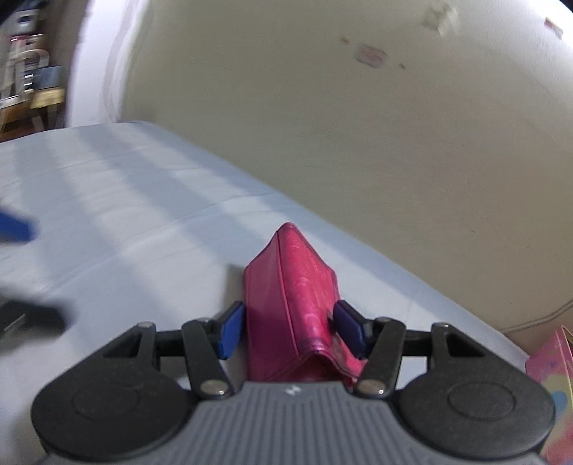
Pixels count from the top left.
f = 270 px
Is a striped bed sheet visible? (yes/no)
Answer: Yes.
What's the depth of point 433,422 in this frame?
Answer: About 3.9 centimetres.
